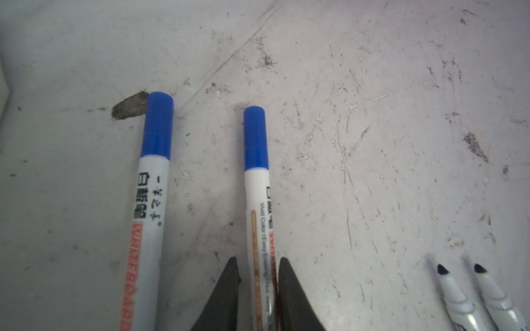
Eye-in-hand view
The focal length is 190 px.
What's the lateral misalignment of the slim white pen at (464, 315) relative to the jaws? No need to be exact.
For the fingers to line up with the slim white pen at (464, 315), the hand should shift 5 in right.
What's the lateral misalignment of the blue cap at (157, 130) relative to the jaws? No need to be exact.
For the fingers to line up with the blue cap at (157, 130), the hand should shift 2 in left.
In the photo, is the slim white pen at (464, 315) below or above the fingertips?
The slim white pen at (464, 315) appears below the fingertips in the photo.
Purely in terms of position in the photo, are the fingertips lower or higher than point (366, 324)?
The fingertips are higher in the photo.
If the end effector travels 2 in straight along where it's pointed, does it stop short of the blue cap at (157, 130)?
No
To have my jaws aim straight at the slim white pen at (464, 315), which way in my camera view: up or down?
For the fingers to point right at the slim white pen at (464, 315), the wrist-cam view says move down.
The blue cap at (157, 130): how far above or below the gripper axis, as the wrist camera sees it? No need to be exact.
The tool-frame vertical offset from the gripper line to the blue cap at (157, 130) comes out to 2 in up.
